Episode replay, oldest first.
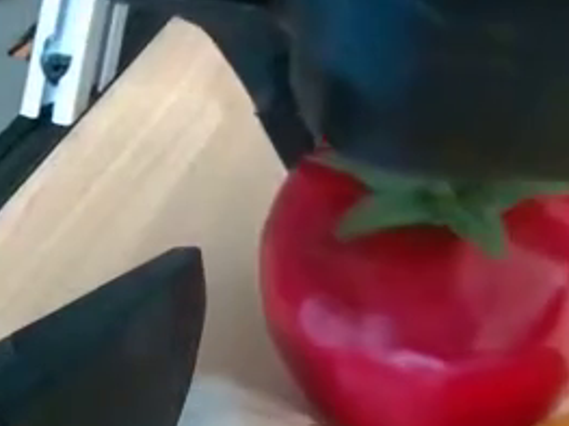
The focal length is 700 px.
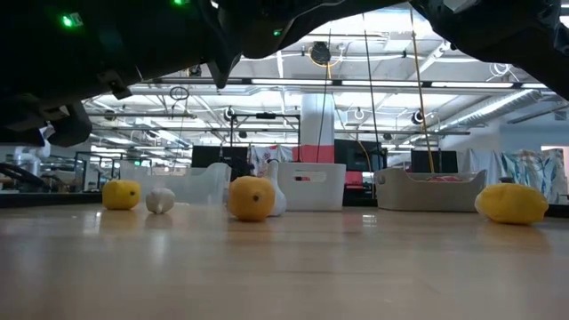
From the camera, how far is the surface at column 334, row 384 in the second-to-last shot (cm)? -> 12.0 centimetres
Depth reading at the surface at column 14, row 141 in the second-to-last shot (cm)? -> 22.4 centimetres
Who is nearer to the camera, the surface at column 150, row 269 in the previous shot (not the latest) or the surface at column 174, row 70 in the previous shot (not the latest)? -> The surface at column 150, row 269 in the previous shot (not the latest)
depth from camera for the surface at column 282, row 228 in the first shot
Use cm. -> 12.7 centimetres
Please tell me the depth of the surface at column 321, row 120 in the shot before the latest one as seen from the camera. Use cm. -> 6.3 centimetres
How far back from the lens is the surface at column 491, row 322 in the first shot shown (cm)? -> 10.9 centimetres
